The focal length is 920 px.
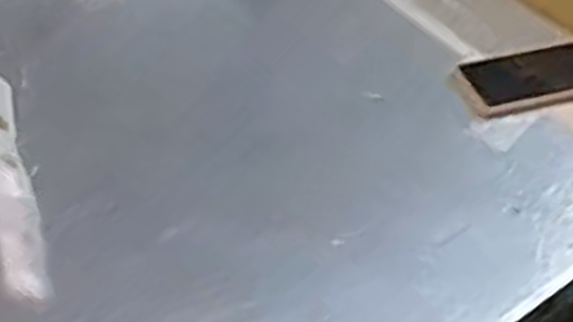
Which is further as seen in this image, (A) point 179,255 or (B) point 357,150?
(B) point 357,150

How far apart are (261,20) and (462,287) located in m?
0.390

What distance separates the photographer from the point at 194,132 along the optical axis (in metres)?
0.912

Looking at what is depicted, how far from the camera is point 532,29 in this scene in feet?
3.333

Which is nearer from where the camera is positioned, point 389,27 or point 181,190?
point 181,190

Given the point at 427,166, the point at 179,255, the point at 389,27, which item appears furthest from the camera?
the point at 389,27

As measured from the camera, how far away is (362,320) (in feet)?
2.499

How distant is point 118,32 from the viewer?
0.989 metres

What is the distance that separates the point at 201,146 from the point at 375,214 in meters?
0.182

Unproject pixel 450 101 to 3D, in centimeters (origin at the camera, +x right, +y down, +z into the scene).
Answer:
(16.7, -6.1, 95.4)

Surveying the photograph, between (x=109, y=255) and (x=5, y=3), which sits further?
(x=5, y=3)

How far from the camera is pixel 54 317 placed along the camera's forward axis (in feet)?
2.528

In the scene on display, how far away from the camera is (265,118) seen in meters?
0.925

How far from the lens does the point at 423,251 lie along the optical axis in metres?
0.823

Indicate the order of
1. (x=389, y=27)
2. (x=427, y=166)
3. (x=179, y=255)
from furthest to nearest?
(x=389, y=27) → (x=427, y=166) → (x=179, y=255)

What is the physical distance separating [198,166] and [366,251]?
0.181 metres

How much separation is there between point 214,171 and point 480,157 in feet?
0.849

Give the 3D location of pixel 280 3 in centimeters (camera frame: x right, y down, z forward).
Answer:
(-0.7, -17.9, 104.0)

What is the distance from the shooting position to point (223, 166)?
875 millimetres

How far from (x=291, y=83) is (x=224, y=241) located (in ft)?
0.718

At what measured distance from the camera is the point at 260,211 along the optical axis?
0.840 m

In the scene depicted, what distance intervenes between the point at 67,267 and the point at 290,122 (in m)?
0.265

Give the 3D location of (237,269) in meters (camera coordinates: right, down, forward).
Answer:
(-0.043, 0.094, 0.794)
